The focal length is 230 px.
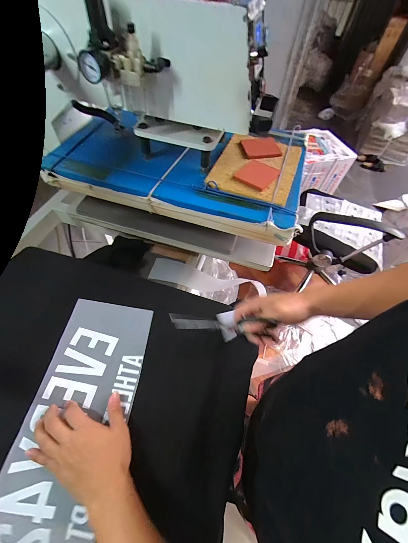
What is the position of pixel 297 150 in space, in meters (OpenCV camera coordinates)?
(0.239, -0.305, 0.616)

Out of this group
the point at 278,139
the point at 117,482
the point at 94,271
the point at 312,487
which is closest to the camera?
the point at 312,487

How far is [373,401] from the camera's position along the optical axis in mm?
194

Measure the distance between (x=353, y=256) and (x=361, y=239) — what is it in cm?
20.7

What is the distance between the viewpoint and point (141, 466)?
0.35m

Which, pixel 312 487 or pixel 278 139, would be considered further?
pixel 278 139

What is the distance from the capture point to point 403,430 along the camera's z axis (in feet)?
0.53

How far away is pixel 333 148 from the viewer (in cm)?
153.8

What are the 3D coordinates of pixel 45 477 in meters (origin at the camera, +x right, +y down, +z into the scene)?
(-0.231, 0.301, 0.301)

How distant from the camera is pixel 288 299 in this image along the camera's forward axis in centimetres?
35.7

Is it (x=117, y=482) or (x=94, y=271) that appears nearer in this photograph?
(x=117, y=482)

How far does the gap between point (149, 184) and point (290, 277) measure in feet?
4.73

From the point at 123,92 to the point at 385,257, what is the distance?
6.518ft

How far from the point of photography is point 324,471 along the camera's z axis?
0.20m

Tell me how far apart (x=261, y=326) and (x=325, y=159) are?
145.8 cm

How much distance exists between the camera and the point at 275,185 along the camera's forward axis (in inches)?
20.71

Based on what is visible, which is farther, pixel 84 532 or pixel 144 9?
pixel 144 9

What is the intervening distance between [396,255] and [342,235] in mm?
814

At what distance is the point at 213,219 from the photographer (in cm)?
50.3

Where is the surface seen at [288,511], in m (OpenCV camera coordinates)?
(0.099, 0.284, 0.248)

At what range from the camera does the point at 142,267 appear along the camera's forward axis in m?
0.64

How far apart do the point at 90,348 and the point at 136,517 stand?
26.1cm

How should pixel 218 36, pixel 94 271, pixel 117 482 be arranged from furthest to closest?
pixel 94 271 > pixel 218 36 > pixel 117 482
